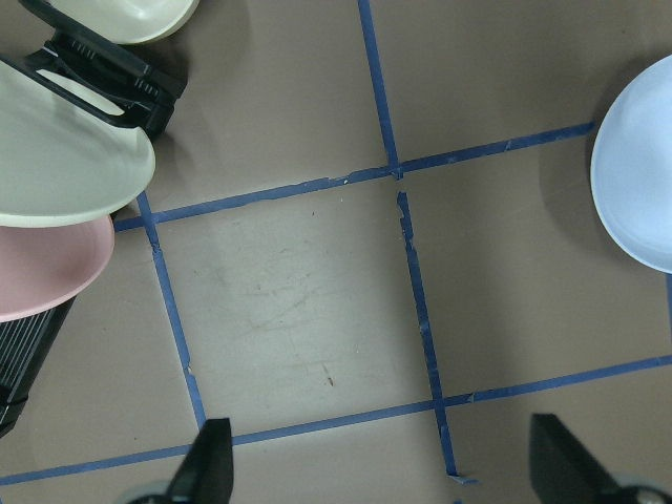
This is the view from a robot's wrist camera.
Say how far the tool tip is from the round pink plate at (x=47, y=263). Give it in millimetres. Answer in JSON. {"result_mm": 333}
